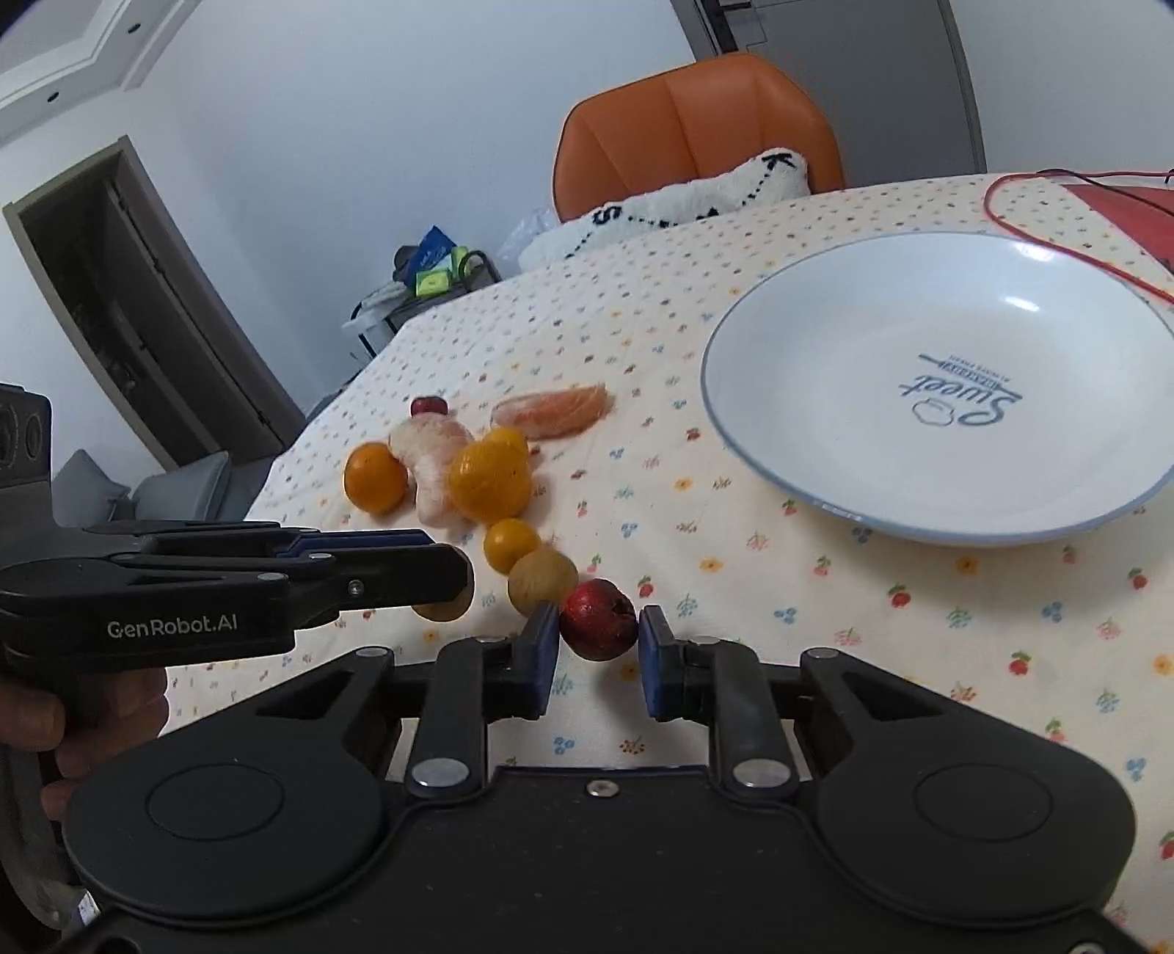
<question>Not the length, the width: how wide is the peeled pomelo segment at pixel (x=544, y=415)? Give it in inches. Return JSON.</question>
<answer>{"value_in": 1.0}</answer>
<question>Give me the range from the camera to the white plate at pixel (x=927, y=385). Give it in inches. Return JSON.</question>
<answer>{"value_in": 8.1}</answer>
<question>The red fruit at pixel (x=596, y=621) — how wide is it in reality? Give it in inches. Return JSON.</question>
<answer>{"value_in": 0.8}</answer>
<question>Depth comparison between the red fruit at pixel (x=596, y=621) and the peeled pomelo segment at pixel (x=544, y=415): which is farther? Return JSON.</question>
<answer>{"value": "peeled pomelo segment"}</answer>
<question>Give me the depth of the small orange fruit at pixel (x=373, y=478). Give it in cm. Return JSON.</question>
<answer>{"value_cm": 29.3}</answer>
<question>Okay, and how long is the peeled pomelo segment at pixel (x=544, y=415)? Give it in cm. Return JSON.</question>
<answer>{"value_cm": 6.6}</answer>
